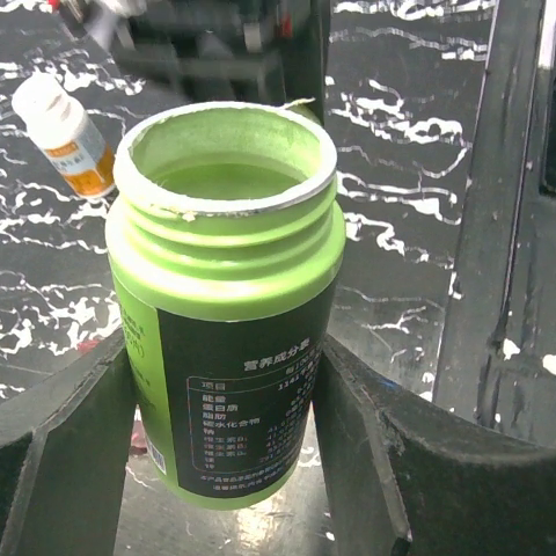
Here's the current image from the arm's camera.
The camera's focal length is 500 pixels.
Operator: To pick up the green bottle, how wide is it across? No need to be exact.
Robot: Approx. 42 mm.
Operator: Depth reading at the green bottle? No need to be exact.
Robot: Approx. 79 mm.
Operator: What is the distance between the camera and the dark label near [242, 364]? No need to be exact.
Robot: Approx. 97 mm.
